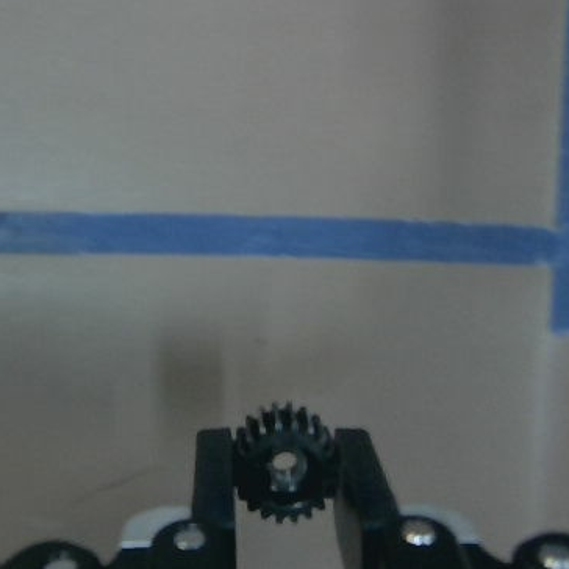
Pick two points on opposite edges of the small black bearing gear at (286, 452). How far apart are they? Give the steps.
True size ≈ 2.2 cm
Opposite edges: (286, 405), (286, 518)
Size in the image = 518 - 405 = 113 px
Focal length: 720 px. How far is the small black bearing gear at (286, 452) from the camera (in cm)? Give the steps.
Distance = focal length * true size / size in the image = 720 * 2.2 / 113 = 14.0 cm
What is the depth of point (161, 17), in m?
0.18
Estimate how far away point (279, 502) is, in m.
0.15
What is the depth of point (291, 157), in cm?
18.6
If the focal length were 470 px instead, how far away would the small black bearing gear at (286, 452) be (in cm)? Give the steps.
Distance = focal length * true size / size in the image = 470 * 2.2 / 113 = 9.2 cm
